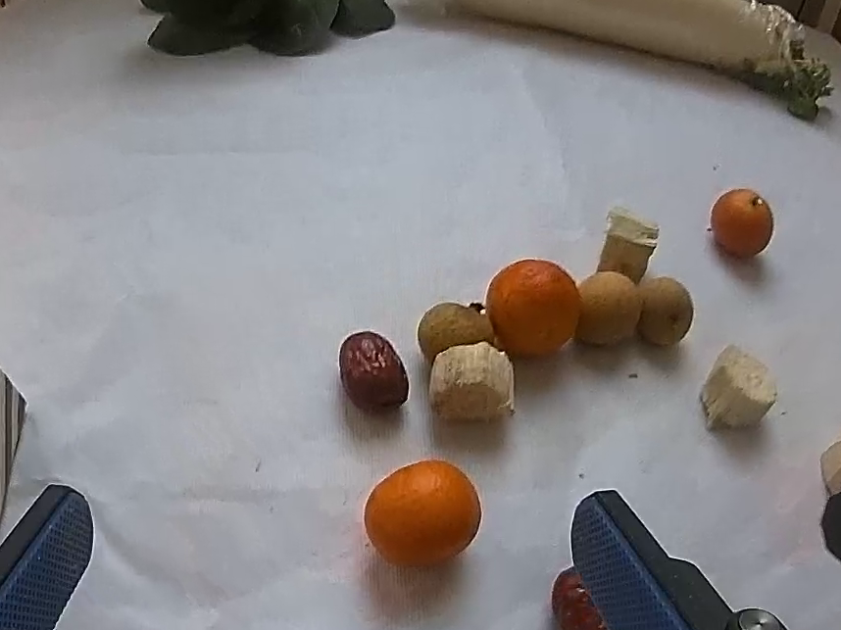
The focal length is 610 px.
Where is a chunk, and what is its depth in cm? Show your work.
Location: (469, 383)
Opposite edges: (428, 382), (514, 382)
Size in pixels = 514 - 428 = 86 px
Physical size ≈ 2.7 cm
Distance = focal length * physical size / size in pixels = 610 * 2.7 / 86 = 19.2 cm
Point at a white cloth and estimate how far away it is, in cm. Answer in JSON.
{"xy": [193, 207], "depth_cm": 25.8}
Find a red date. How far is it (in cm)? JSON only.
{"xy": [575, 613], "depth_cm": 14.6}
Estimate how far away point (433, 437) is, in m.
0.193
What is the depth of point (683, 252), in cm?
24.3
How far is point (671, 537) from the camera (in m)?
0.168
